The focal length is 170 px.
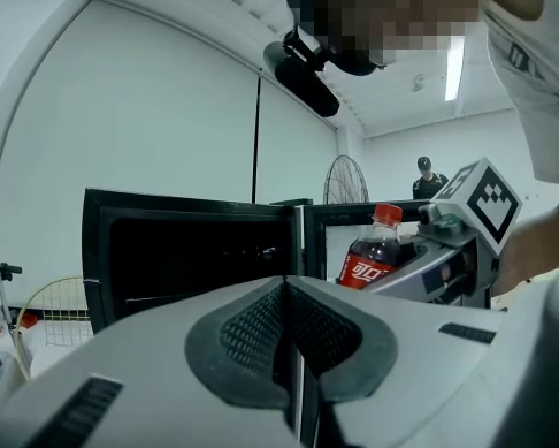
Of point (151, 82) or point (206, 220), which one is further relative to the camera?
point (151, 82)

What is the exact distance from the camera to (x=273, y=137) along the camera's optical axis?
158.4 cm

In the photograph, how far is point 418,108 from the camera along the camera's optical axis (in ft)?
6.89

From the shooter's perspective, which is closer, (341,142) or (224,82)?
(224,82)

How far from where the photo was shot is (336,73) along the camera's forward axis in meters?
1.66

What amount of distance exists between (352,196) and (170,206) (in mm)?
2750

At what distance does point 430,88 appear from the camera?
156.4cm

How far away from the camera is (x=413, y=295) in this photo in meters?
0.12

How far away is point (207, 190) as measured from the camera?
118.1cm

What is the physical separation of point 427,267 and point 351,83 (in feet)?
9.01

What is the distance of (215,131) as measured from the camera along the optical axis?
3.848ft

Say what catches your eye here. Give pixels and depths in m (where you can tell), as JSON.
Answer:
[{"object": "standing fan", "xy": [344, 177], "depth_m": 2.621}, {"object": "distant person", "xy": [426, 177]}]

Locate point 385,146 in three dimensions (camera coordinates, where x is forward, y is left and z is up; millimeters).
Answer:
(2806, -2069, 1438)

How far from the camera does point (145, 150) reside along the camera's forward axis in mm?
856

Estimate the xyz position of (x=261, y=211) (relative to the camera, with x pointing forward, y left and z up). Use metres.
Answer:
(0.332, 0.034, 0.024)

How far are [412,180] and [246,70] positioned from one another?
311.7cm

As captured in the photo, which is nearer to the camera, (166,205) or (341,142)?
(166,205)

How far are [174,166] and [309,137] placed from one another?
1.68m
